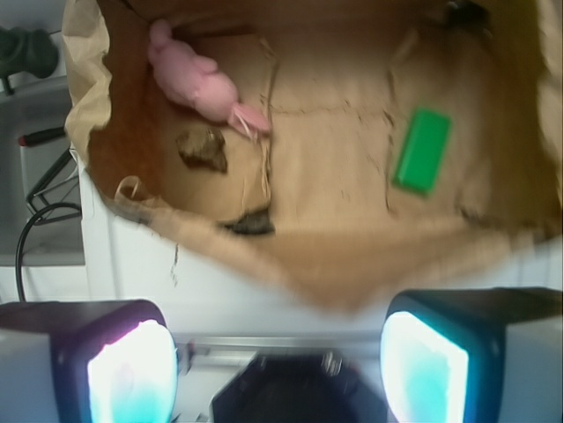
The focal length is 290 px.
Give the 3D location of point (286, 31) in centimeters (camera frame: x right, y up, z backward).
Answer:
(1.7, 16.2, -25.0)

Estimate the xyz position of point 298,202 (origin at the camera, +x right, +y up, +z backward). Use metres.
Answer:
(0.026, 0.011, -0.256)

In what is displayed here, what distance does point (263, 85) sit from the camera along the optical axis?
253 mm

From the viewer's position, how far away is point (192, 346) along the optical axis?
27.2cm

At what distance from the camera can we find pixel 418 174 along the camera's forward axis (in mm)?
237

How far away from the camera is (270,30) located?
9.79 inches

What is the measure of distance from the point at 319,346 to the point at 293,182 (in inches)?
5.89

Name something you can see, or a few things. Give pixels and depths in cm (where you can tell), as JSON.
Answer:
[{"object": "paper box", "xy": [353, 264]}, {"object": "bunny", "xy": [194, 76]}, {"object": "green block", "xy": [421, 151], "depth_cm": 23.7}]

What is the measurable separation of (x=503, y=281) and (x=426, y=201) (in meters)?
0.10

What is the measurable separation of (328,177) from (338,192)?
1.6cm

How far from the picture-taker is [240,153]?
0.25 meters

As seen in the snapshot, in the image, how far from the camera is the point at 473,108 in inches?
9.12

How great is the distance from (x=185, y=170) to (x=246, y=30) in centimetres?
13.4

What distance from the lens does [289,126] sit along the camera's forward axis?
257 mm

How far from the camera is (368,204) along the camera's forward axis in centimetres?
25.0
